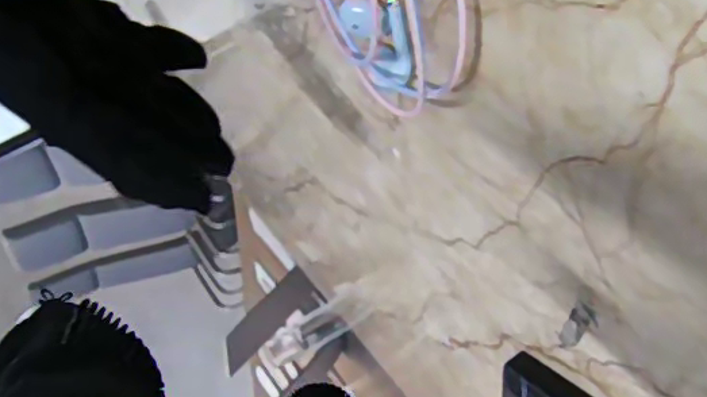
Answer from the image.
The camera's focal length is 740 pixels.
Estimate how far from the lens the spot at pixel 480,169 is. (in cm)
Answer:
About 25.5 centimetres from the camera.
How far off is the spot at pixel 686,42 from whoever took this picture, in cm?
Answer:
Somewhere near 14.0 centimetres.
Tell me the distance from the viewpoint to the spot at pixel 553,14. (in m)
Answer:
The camera is 0.173 metres from the spot at pixel 553,14.
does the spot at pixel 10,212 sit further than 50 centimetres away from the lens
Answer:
yep
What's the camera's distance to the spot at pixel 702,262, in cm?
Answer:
That's 16.6 centimetres.
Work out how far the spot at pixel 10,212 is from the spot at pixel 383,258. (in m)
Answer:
About 0.705 metres apart.
